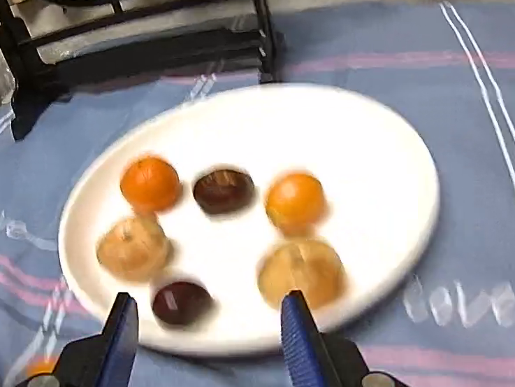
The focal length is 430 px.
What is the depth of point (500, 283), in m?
0.193
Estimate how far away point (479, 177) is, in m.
0.254
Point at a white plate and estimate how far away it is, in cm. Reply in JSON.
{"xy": [374, 165], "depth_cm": 28.7}
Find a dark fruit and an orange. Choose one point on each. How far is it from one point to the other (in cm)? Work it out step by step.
Dark fruit: pixel (179, 304), depth ~ 22.2 cm
Orange: pixel (148, 184), depth ~ 30.4 cm
Difference in the image plane ~ 7.1 cm
Depth difference = 30.4 - 22.2 = 8.2 cm
Straight-line distance = sqrt(difference in the image plane**2 + depth difference**2) = sqrt(7.1**2 + 8.2**2) = 10.8 cm
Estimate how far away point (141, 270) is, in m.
0.252
